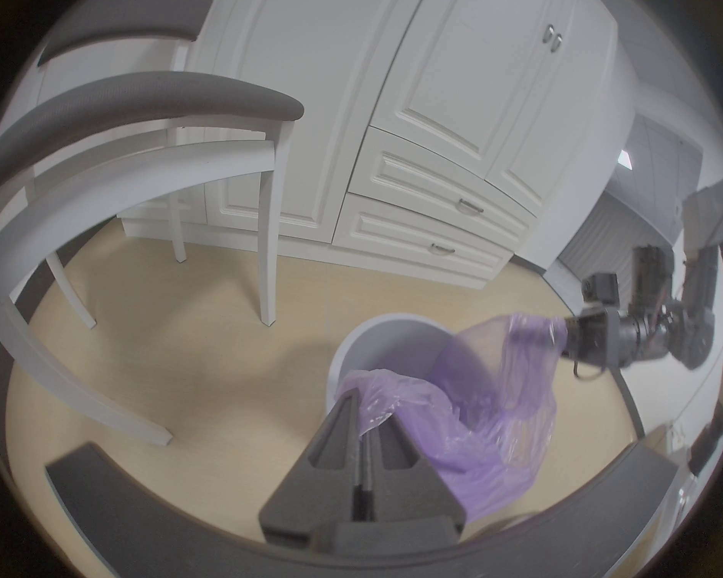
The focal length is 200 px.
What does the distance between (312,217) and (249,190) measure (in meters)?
0.194

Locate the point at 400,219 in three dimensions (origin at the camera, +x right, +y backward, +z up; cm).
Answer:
(12.2, -60.2, 21.8)

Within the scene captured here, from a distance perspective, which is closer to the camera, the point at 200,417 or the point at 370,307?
the point at 200,417

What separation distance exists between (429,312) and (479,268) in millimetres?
366

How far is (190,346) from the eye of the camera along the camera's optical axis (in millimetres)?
335

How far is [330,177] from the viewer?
48.2 cm

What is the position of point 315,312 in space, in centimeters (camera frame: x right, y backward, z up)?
(-12.4, -52.3, -6.4)

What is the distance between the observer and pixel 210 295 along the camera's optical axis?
1.448 feet

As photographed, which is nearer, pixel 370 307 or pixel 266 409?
pixel 266 409

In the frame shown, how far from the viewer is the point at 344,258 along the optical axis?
0.688m

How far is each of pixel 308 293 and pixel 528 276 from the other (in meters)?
2.012

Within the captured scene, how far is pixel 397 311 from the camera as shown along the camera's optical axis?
63.1 cm

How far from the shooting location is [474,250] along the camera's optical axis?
73.0 cm

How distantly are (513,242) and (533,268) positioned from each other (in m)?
1.607

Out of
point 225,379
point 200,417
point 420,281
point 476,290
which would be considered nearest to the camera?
point 200,417

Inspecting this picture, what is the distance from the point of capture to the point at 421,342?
289 millimetres

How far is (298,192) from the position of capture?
497 mm

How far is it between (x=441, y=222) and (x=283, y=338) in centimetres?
59.2

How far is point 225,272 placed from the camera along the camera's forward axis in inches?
20.19

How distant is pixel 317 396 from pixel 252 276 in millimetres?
383

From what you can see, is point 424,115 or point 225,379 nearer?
point 225,379

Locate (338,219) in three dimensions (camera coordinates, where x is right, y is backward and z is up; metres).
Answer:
(-0.070, -0.575, 0.210)

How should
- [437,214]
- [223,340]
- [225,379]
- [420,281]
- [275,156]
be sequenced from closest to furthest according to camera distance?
[275,156] < [225,379] < [223,340] < [437,214] < [420,281]
